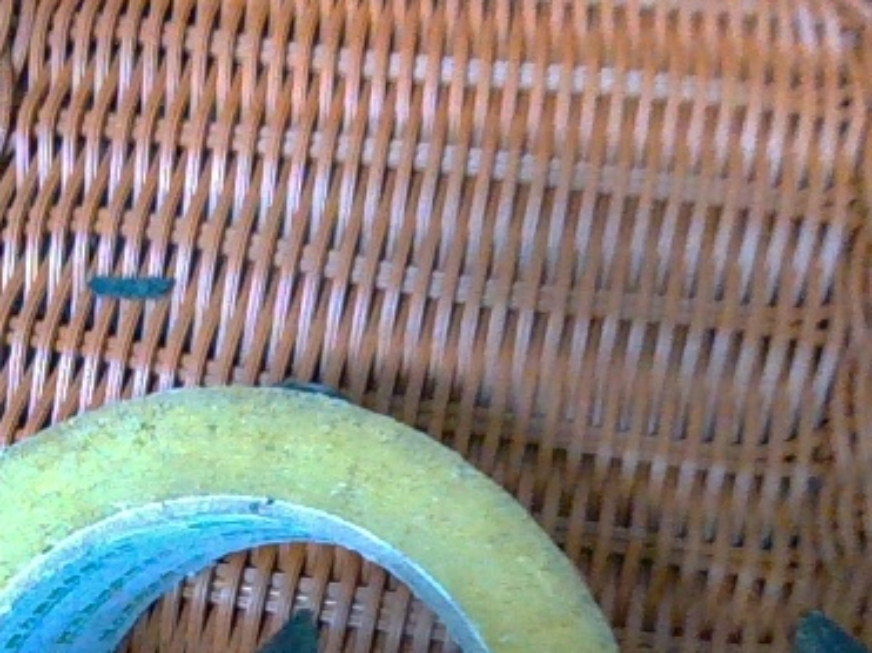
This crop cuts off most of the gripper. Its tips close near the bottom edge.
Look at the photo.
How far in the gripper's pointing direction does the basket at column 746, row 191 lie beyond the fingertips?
Approx. 4.0 inches
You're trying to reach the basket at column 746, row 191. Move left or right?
Right
